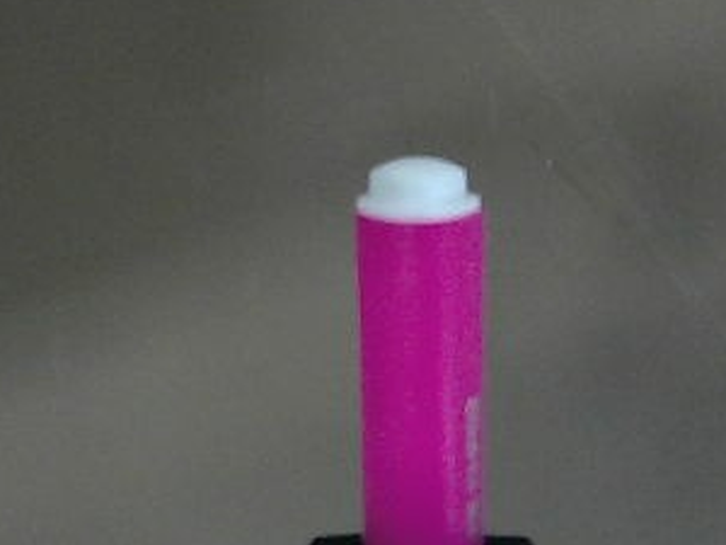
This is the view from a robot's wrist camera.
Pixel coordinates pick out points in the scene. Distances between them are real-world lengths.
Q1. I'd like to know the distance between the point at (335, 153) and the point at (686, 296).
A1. ~0.083 meters

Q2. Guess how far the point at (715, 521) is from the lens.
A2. It's roughly 0.266 meters from the lens.

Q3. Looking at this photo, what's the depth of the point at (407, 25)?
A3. Somewhere near 0.224 meters.

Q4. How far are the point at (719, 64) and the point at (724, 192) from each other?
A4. That's roughly 0.028 meters.

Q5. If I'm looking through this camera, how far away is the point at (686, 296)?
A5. It's 0.246 meters away.

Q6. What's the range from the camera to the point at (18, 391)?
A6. Roughly 0.250 meters from the viewpoint.

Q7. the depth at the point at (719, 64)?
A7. 0.228 meters, roughly.

